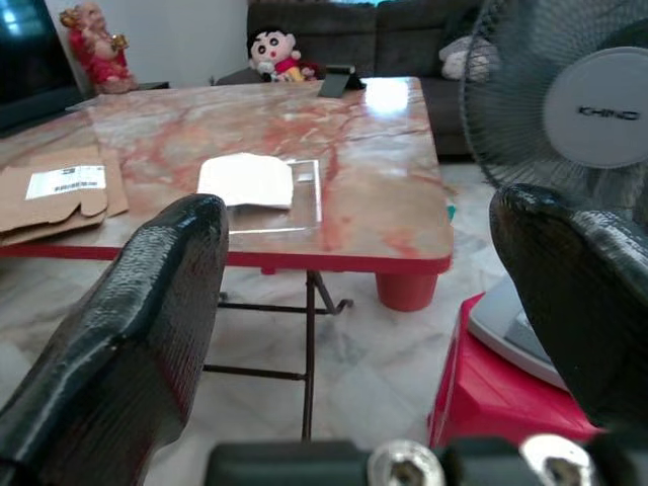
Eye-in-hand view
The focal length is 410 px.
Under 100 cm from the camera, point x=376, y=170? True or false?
true

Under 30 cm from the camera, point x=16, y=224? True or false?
false

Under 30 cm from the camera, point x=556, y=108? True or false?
false

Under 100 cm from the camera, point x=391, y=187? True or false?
true

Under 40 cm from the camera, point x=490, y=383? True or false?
false

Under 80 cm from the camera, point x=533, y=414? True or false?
true

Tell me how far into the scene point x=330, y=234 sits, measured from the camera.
40.0 cm

